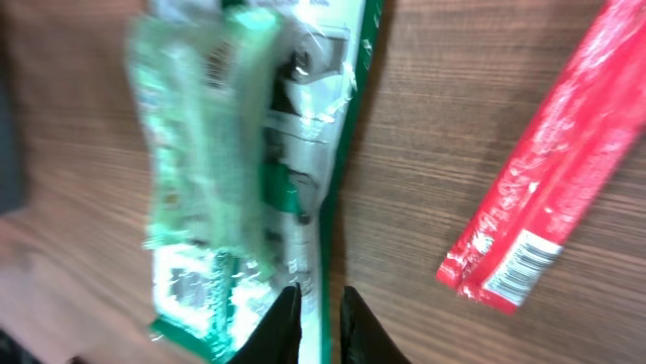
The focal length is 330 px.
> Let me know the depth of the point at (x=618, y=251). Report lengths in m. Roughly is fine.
0.11 m
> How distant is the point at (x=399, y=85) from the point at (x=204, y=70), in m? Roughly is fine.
0.08 m
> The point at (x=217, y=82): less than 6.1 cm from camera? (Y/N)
N
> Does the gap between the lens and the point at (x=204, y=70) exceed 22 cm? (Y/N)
N
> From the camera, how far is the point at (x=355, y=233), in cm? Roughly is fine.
16 cm
